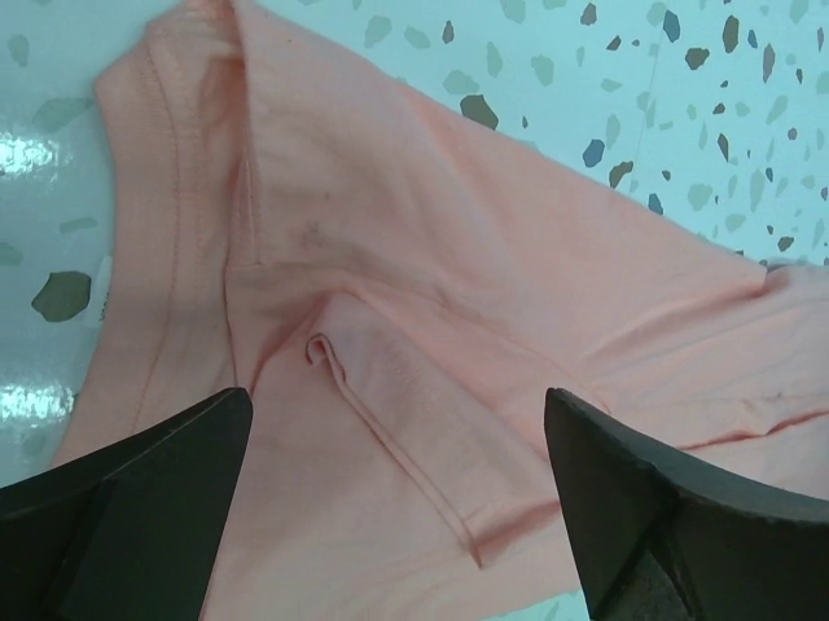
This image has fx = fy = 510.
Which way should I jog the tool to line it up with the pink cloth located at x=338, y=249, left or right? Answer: left
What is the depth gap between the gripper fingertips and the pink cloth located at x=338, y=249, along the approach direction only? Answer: 75 mm
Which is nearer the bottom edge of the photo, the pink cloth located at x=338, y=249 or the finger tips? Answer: the finger tips
